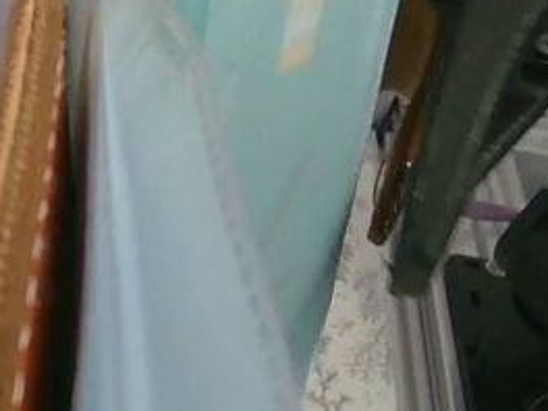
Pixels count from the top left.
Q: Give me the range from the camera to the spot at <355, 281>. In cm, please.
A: about 69.0 cm
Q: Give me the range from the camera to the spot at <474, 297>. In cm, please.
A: about 69.2 cm
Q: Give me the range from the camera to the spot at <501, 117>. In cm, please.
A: about 17.8 cm
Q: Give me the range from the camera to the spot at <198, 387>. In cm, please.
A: about 6.9 cm
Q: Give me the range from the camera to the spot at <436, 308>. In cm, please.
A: about 69.5 cm
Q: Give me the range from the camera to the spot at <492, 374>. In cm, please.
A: about 63.3 cm
